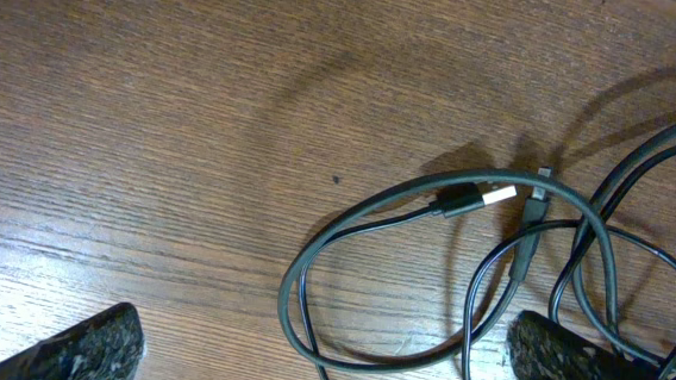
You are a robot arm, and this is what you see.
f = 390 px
What's the distance to the point at x=16, y=206 from the camera position? A rough figure will do. Don't use digits. Sixteen centimetres
Compute the norm of the vector from the point at x=39, y=39 to the point at x=383, y=374. A rough figure will do. Don't use digits. Twenty-one centimetres
The point at x=336, y=205 — depth? A rough figure will do. Don't use digits. Seventeen centimetres
Which is closer to the camera if you compare the point at x=481, y=141 and the point at x=383, y=374? The point at x=481, y=141
What is the distance between the camera and the point at x=470, y=148? A rough figure will do. Don't use digits. Sixteen centimetres
How far is the point at x=39, y=39 from me, looking through this camera? A rough figure will do. Don't use digits. Fifteen centimetres
